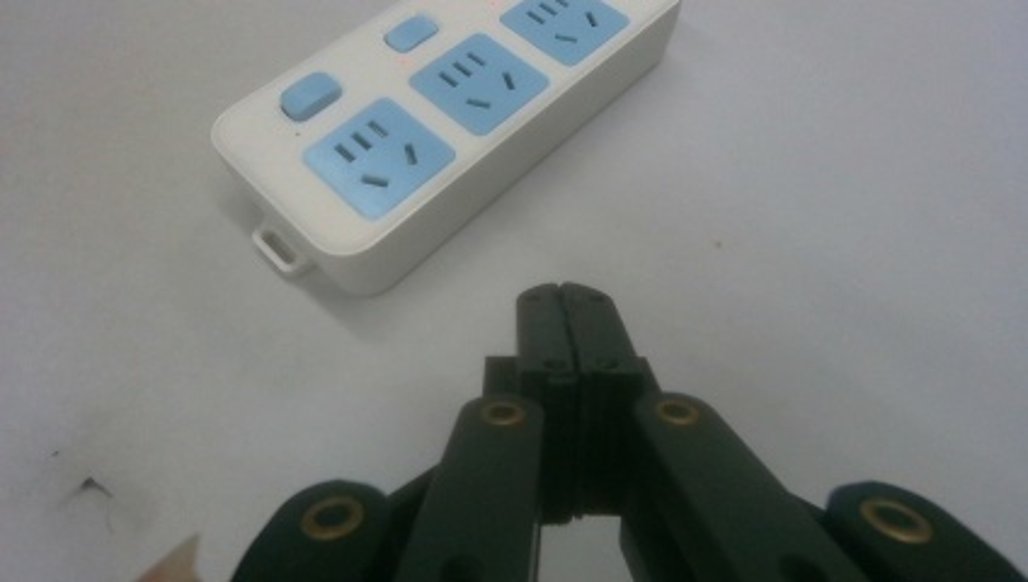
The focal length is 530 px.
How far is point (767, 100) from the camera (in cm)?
20.9
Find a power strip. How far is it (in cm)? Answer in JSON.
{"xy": [379, 141], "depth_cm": 15.7}
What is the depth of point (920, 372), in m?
0.164
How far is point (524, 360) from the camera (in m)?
0.083
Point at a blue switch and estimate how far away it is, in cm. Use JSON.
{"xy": [311, 93], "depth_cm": 16.2}
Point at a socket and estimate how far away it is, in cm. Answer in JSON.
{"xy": [481, 83], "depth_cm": 16.8}
